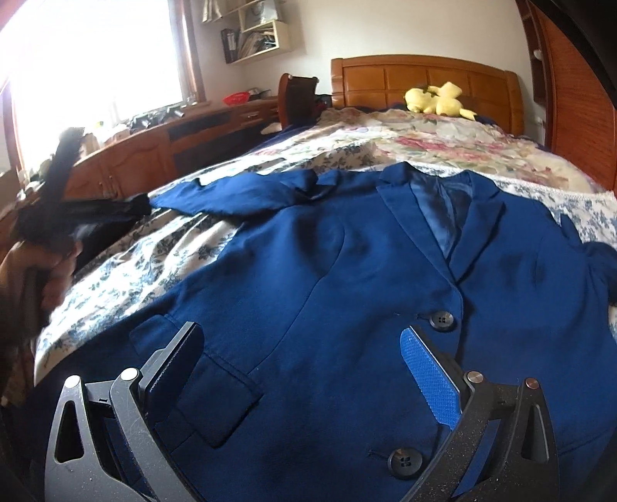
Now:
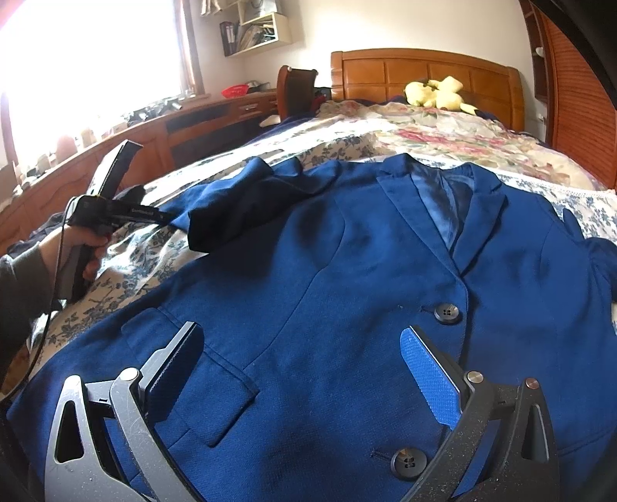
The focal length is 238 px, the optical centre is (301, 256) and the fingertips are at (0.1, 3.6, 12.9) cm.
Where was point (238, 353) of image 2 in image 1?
[242, 358]
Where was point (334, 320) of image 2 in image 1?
[334, 327]
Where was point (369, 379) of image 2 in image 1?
[367, 383]
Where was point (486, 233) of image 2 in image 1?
[483, 240]
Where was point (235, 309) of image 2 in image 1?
[239, 316]
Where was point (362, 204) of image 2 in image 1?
[361, 213]
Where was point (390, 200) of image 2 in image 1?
[389, 209]
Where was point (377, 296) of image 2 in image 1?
[375, 304]
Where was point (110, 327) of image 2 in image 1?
[117, 333]
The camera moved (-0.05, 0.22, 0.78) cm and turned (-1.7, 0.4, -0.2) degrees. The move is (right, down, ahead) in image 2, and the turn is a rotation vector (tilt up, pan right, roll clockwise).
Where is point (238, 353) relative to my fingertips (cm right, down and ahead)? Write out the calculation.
In image 1: (242, 358)
Lens distortion: small
Without the rotation = (242, 358) rotated by (1.7, -0.4, 0.2) degrees = (241, 350)
Shift in x = 241 - 238 = 3 px, too small to triangulate
Depth by eye ≈ 14.1 cm
Right of the camera ≈ -4.1 cm
Down from the camera ≈ 6.3 cm
Offset = (right, down, depth) - fingertips = (-4.1, 6.3, 14.1) - (0.1, 3.6, 12.9) = (-4.2, 2.7, 1.2) cm
Between the fingers? no
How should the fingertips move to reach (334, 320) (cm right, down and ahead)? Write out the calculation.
In image 1: (334, 327)
Lens distortion: small
Without the rotation = (334, 327) rotated by (1.7, -0.4, 0.2) degrees = (332, 319)
Shift in x = 332 - 334 = -2 px, too small to triangulate
Depth by eye ≈ 15.5 cm
Right of the camera = (x - centre x) · depth / focal length = (334 - 301) · 15.5 / 238 = 2.1 cm
Down from the camera = (y - centre y) · depth / focal length = (320 - 256) · 15.5 / 238 = 4.2 cm
Offset = (right, down, depth) - fingertips = (2.1, 4.2, 15.5) - (0.1, 3.6, 12.9) = (2.0, 0.6, 2.6) cm
Between the fingers? no
